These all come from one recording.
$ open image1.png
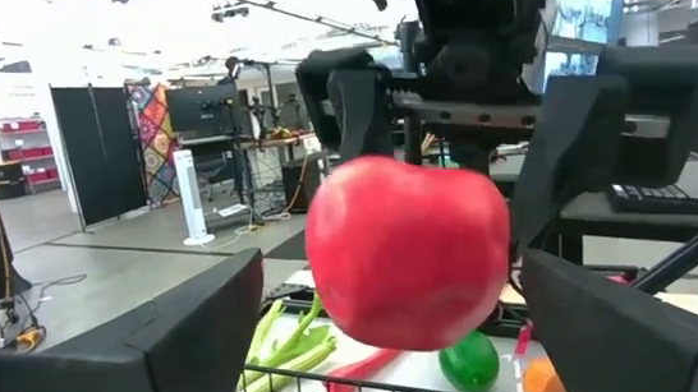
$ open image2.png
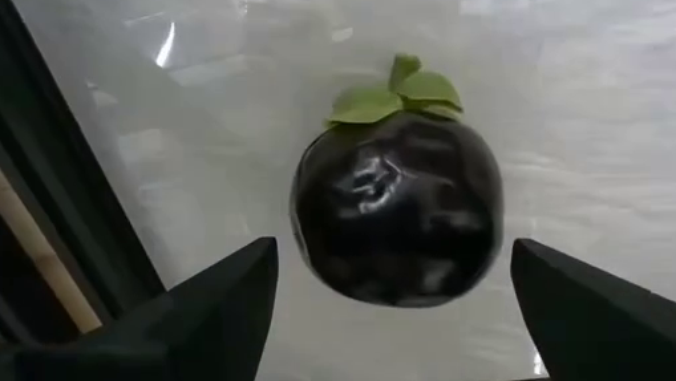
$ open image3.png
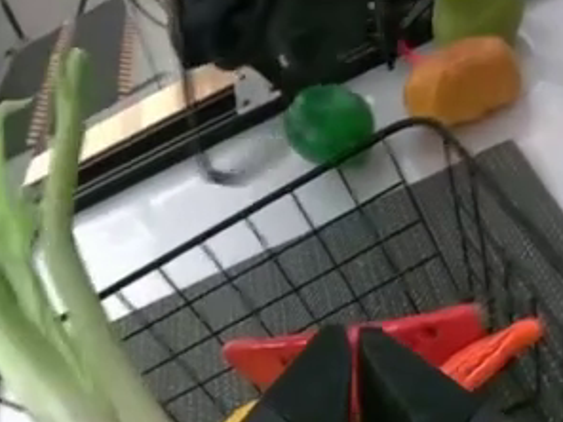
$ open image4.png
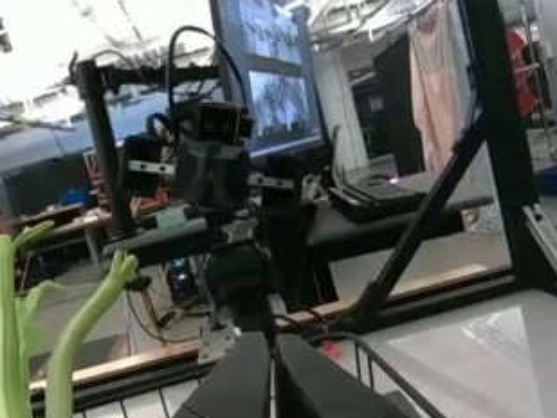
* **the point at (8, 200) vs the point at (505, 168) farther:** The point at (8, 200).
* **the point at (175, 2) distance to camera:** 13 feet.
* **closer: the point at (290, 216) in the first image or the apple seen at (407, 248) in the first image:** The apple seen at (407, 248) in the first image.
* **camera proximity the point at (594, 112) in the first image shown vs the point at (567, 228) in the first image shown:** The point at (594, 112) in the first image shown.
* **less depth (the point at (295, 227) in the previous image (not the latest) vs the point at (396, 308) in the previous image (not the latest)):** The point at (396, 308) in the previous image (not the latest).
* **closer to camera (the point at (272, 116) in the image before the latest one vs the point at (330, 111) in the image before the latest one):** The point at (330, 111) in the image before the latest one.
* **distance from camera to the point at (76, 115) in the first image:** 14 feet.
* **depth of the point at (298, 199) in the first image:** 15 feet.
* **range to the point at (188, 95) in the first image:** 13 feet.
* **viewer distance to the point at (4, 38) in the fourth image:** 13 feet.
